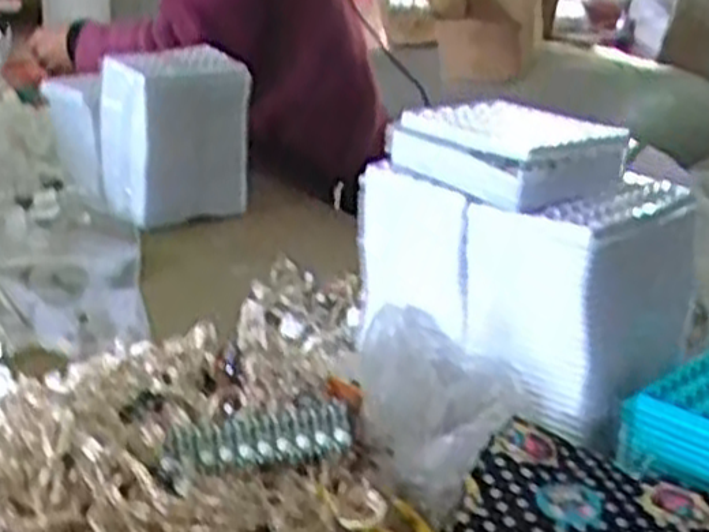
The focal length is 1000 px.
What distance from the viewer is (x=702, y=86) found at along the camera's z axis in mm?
1972

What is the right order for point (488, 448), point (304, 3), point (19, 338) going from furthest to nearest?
point (304, 3) > point (19, 338) > point (488, 448)

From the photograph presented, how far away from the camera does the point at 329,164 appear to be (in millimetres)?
1458

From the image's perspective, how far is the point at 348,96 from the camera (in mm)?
1463

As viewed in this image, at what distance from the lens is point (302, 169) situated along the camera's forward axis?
4.654 feet

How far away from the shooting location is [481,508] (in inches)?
19.78

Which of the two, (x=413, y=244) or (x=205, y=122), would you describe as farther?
(x=205, y=122)

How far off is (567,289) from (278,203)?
2.051ft

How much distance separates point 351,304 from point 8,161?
0.48 meters

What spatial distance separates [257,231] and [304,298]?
0.803 ft

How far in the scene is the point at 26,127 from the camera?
114.5cm

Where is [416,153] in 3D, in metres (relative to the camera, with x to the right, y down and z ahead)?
(0.039, -0.071, 0.631)

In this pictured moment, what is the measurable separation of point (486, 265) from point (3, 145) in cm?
68.8

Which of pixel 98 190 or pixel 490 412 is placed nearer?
pixel 490 412

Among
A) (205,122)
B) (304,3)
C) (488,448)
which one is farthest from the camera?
(304,3)

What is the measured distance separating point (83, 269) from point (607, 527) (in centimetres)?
61.8

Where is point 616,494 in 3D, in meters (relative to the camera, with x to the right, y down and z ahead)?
(0.132, 0.115, 0.504)

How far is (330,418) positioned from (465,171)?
0.605ft

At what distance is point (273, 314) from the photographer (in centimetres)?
79.3

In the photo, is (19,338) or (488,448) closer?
(488,448)

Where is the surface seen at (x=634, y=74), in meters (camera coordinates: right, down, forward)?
(0.615, -0.420, 2.204)

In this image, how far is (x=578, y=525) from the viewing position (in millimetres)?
485

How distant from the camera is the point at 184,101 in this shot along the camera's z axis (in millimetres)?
982
